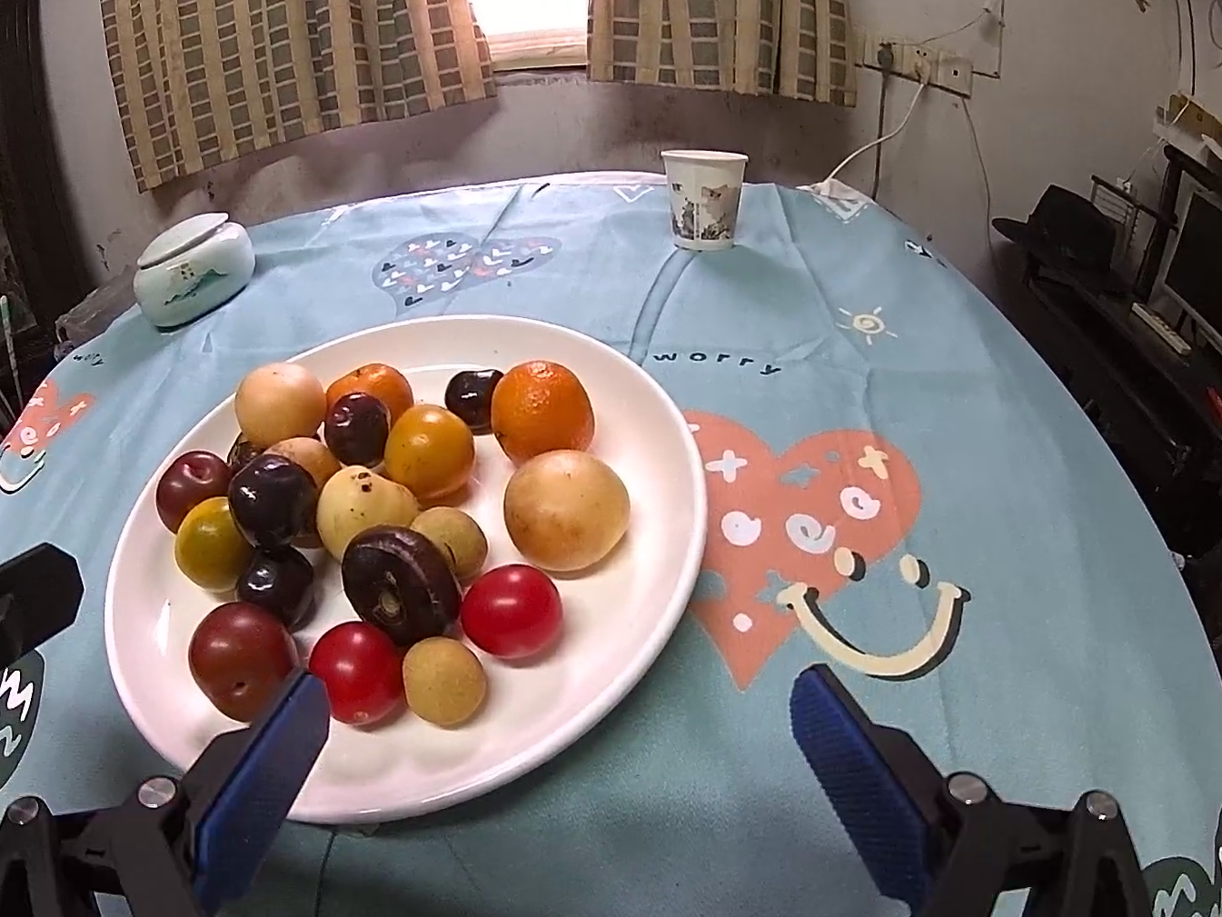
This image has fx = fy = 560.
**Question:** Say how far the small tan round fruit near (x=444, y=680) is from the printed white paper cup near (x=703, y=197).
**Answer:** ~40.8 centimetres

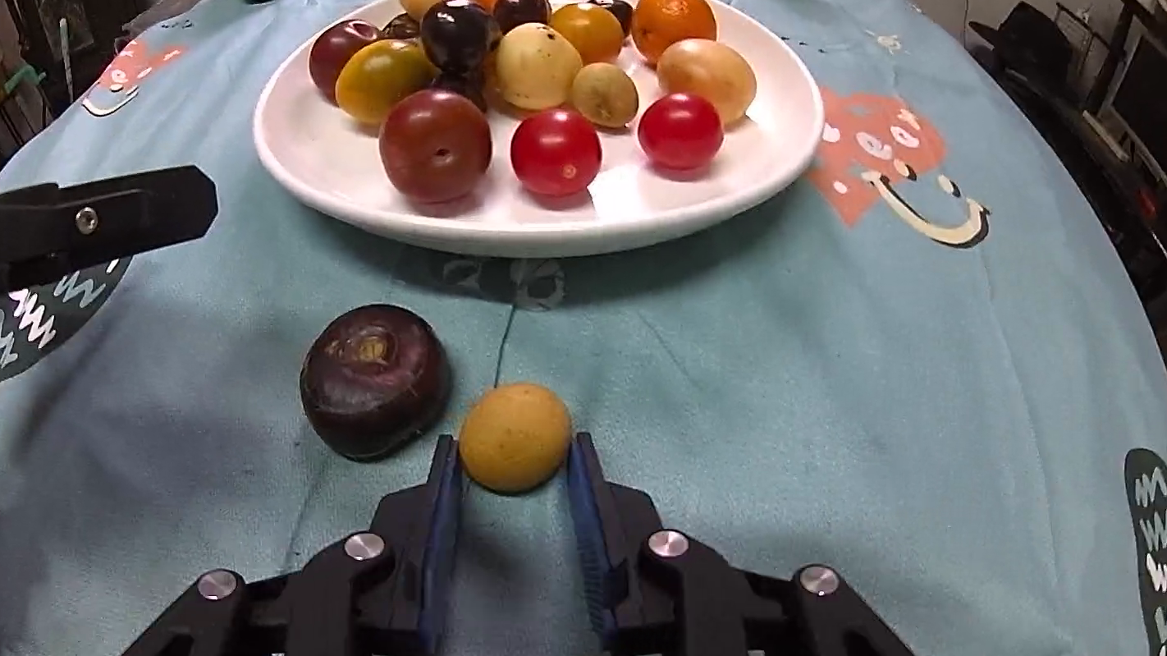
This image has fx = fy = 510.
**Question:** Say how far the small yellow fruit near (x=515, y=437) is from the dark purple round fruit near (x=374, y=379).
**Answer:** ~3.9 centimetres

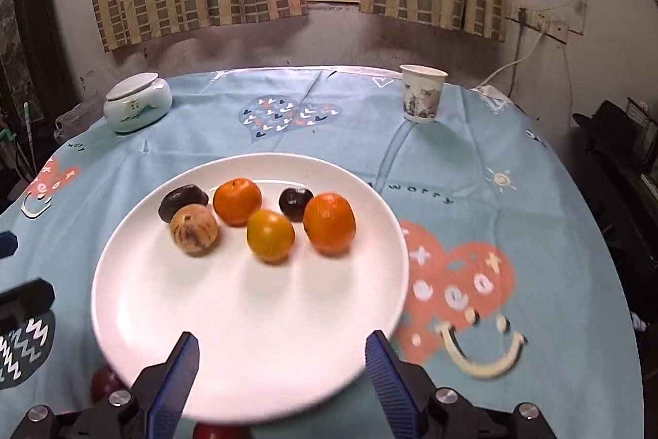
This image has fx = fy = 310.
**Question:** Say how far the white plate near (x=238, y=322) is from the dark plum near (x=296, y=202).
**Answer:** ~11.6 centimetres

